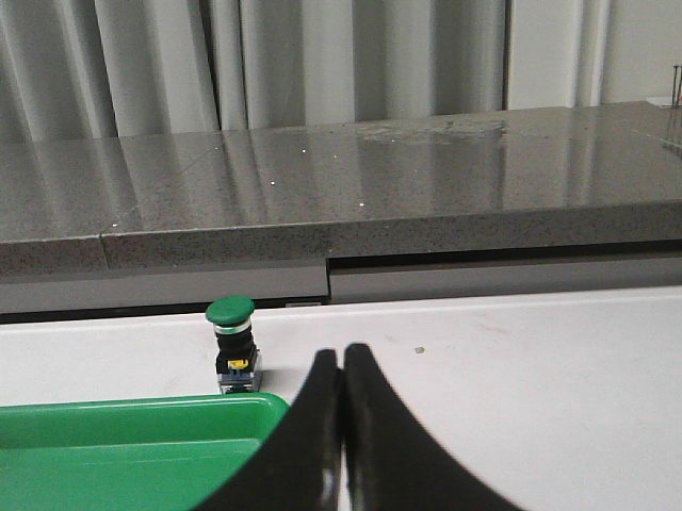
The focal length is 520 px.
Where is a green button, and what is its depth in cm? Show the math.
Pixel: (226, 311)
Opposite edges: (206, 310), (253, 310)
Span in pixels = 253 - 206 = 47 px
Real span ≈ 3.7 cm
Depth = focal length * real span / span in pixels = 520 * 3.7 / 47 = 40.9 cm
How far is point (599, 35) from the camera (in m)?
1.004
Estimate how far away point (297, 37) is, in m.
1.098
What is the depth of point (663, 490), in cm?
32.1
